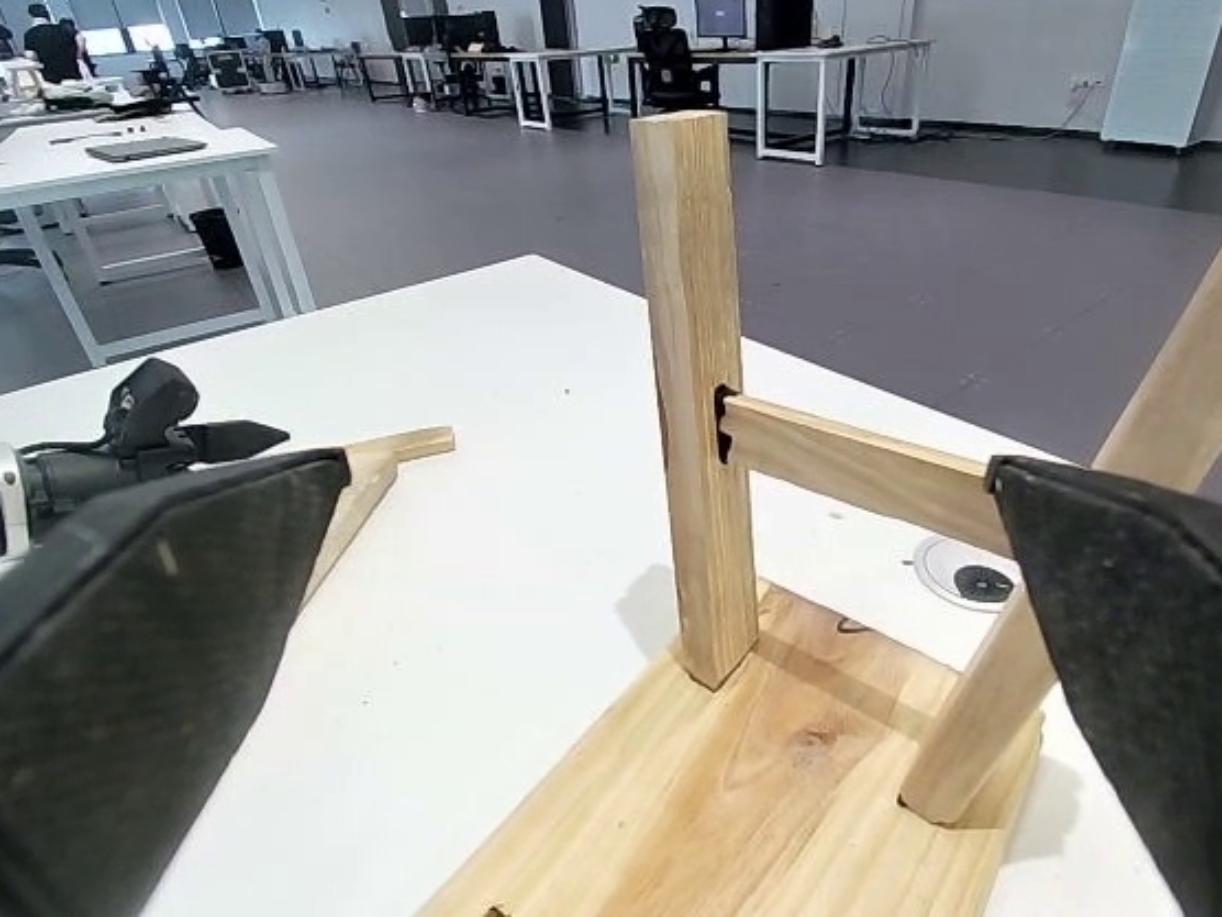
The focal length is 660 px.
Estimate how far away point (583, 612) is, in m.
0.34
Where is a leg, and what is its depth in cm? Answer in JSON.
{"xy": [682, 148], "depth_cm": 20.9}
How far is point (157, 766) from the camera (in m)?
0.06
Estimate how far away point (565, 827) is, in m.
0.23
